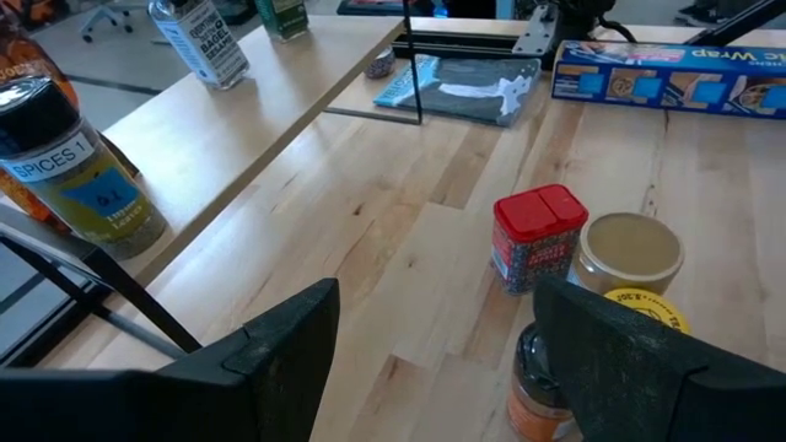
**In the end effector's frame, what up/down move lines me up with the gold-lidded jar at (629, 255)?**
Down 4.7cm

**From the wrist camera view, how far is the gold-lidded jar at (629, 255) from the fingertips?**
Around 19.2cm

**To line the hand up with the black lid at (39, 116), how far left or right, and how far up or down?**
Left 18.3cm / up 4.0cm

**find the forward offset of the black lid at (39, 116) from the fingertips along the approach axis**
Around 10.0cm

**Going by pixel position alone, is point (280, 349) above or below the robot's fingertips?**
Below

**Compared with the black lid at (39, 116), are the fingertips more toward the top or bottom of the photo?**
Bottom

